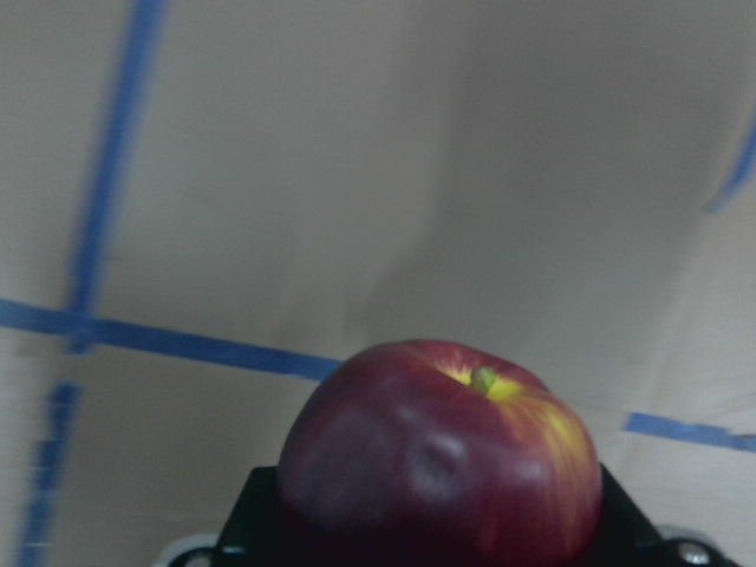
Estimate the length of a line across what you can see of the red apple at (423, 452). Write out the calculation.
True size ~ 8.7 cm
Endpoints: (283, 450), (596, 456)
Size in the image = sqrt((596 - 283)**2 + (456 - 450)**2) = 313 px
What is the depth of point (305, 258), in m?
0.214
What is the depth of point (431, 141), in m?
0.212
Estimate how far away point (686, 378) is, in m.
0.256
